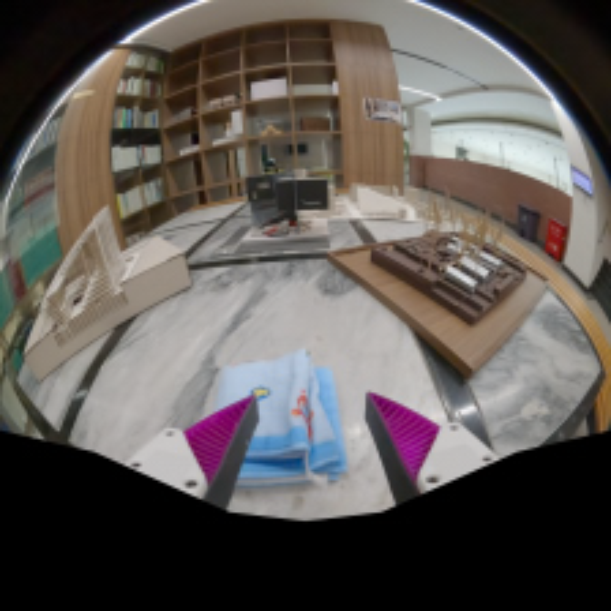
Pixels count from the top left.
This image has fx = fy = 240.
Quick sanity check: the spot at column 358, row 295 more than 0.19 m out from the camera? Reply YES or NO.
YES.
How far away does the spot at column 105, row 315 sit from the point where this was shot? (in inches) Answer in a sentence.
The spot at column 105, row 315 appears at a camera distance of 14.9 in.
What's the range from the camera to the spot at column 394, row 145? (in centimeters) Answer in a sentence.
From the lens, the spot at column 394, row 145 is about 215.9 cm away.
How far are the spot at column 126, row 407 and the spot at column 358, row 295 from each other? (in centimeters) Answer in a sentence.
The distance of the spot at column 126, row 407 from the spot at column 358, row 295 is about 44.4 cm.
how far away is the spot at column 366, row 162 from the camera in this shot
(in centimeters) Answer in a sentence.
The camera is separated from the spot at column 366, row 162 by 230.6 cm.
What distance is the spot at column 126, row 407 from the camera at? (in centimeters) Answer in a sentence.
The estimated depth of the spot at column 126, row 407 from the camera is 24.2 cm.
